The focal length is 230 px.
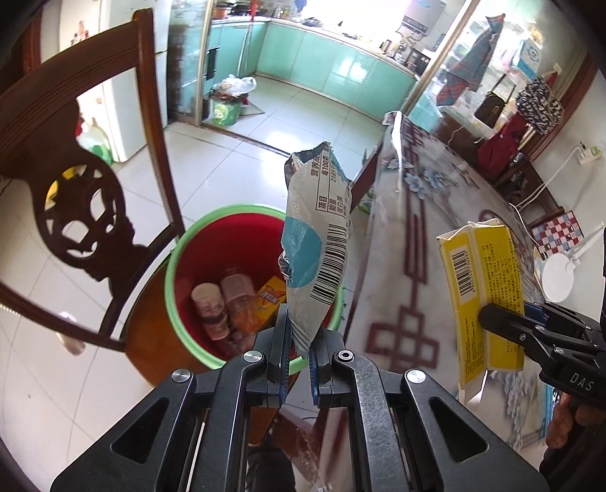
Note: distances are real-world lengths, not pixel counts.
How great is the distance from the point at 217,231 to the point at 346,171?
1410 mm

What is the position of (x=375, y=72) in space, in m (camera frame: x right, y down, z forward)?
(0.813, -1.861, 1.834)

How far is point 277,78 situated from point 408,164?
2.55 metres

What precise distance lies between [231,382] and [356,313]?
0.22 meters

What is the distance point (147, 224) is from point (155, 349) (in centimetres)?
77.7

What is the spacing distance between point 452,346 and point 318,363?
0.890 ft

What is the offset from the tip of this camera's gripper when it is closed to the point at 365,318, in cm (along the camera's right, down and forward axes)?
(7.5, 4.3, 11.6)

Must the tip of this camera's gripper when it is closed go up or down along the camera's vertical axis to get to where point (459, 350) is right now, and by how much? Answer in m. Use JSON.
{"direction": "down", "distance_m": 0.038}

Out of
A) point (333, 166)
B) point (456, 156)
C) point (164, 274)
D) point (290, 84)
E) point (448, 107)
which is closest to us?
point (333, 166)

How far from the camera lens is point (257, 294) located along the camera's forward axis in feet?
1.48

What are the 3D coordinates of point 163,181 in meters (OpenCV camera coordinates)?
(-0.257, -0.128, 0.375)

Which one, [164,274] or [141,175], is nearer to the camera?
[164,274]

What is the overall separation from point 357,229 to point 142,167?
134.8cm

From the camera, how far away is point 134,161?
1.11 metres

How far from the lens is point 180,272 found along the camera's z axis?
29.6 cm

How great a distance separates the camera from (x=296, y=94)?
2075 millimetres

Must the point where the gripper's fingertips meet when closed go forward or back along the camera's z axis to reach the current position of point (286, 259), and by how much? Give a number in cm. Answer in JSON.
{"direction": "back", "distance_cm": 3.5}

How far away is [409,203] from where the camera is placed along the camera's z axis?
0.35 m

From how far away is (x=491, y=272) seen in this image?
116mm

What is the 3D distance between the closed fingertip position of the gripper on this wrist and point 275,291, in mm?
331

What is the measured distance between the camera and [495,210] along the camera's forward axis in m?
0.52

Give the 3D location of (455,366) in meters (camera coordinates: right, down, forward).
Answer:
(0.208, 0.156, 0.226)

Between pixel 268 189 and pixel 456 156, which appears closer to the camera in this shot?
pixel 456 156

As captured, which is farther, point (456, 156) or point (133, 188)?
point (133, 188)

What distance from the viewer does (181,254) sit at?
0.950 feet

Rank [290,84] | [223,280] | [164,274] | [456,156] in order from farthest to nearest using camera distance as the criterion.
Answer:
1. [290,84]
2. [456,156]
3. [164,274]
4. [223,280]

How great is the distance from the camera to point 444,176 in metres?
0.47
